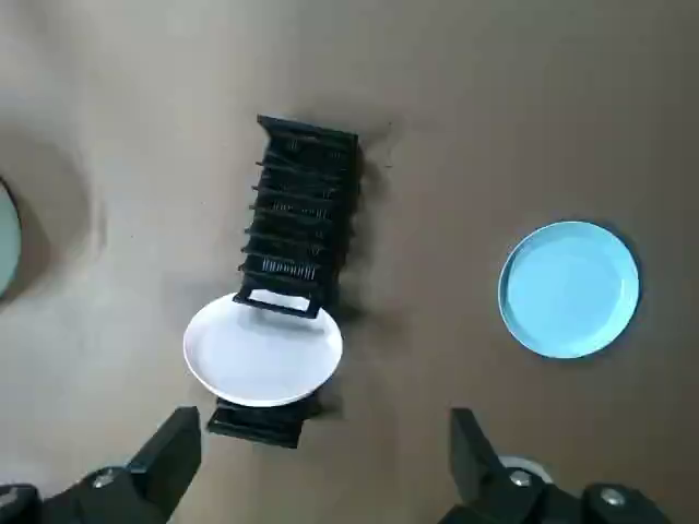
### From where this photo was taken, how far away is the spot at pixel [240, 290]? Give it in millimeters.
546 millimeters

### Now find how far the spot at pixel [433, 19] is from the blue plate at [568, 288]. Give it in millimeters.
398 millimeters

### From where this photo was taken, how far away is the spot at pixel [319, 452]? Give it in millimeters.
617 millimeters

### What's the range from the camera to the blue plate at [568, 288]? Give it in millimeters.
571 millimeters

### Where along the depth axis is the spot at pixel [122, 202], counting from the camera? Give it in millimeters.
583 millimeters

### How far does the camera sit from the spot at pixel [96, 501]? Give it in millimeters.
88 millimeters

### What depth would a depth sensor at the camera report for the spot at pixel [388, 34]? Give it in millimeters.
544 millimeters

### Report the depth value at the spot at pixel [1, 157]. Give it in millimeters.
582 millimeters

